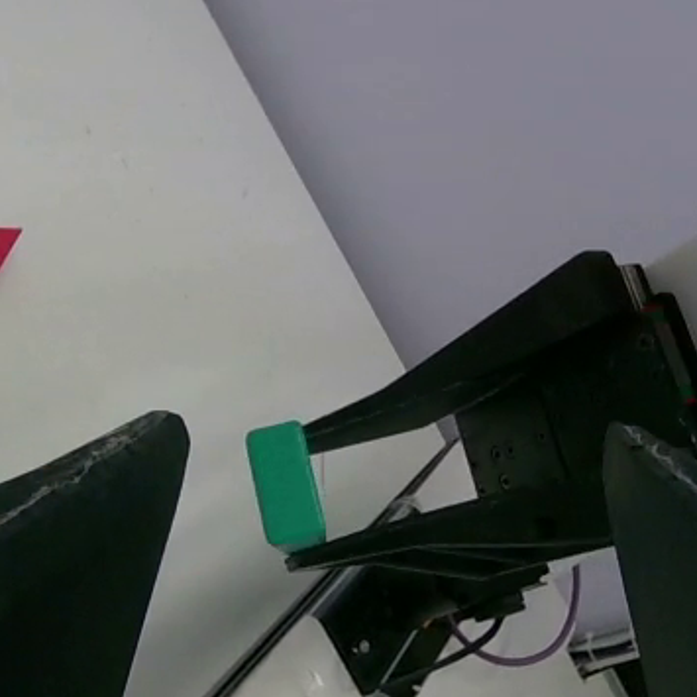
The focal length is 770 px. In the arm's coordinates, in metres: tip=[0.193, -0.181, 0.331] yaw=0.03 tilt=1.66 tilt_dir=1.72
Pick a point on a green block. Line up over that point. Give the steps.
Green block: pixel (287, 491)
Where the gripper would land: left of the picture
Error right in the picture ≈ 0.026 m
Error up in the picture ≈ 0.027 m
Picture right, in the arm's axes = (cos(yaw), sin(yaw)) = (cos(0.03), sin(0.03)) = (1.000, 0.030)
Picture up, in the arm's axes = (-sin(yaw), cos(yaw)) = (-0.030, 1.000)
Move = error right × picture right + error up × picture up = 0.026 × (1.000, 0.030) + 0.027 × (-0.030, 1.000) = (0.025, 0.028) m
New position = tip + move = (0.193, -0.181) + (0.025, 0.028) = (0.218, -0.153) m
Distance to move = √(0.025² + 0.028²) = 0.038 m
Lined up before moving (within 0.02 m)? 0.038 ≥ 0.02, so no
